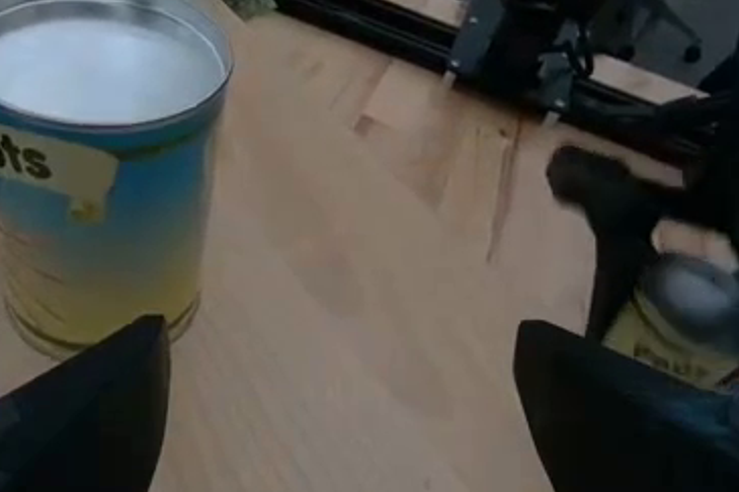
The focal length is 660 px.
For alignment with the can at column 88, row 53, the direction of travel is left.
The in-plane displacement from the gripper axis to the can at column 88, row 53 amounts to 0.06 meters left and 0.04 meters up.
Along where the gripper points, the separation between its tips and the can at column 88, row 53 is 0.08 meters.
